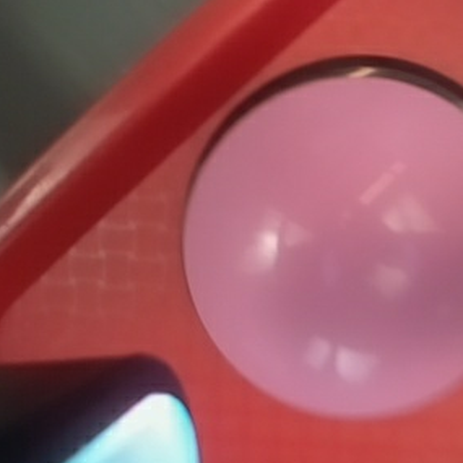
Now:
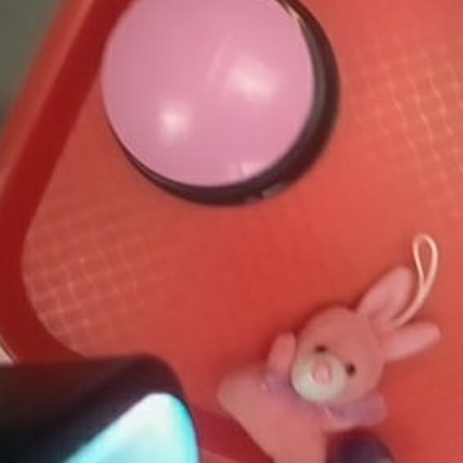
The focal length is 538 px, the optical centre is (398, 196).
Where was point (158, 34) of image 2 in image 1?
[317, 151]
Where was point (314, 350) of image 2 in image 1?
out of view
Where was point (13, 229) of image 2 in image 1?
out of view
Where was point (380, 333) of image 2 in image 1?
out of view
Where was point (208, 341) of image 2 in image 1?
out of view
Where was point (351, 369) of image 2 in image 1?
out of view
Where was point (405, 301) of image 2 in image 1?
out of view
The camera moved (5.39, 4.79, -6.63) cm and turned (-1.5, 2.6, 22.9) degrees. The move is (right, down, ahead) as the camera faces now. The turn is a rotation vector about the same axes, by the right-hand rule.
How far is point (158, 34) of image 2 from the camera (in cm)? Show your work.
In image 1: (317, 151)
Lens distortion: too large to triangulate
Estimated depth ~ 16.9 cm
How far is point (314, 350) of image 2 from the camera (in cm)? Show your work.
In image 1: out of view, so can't triangulate
Estimated depth ~ 18.6 cm
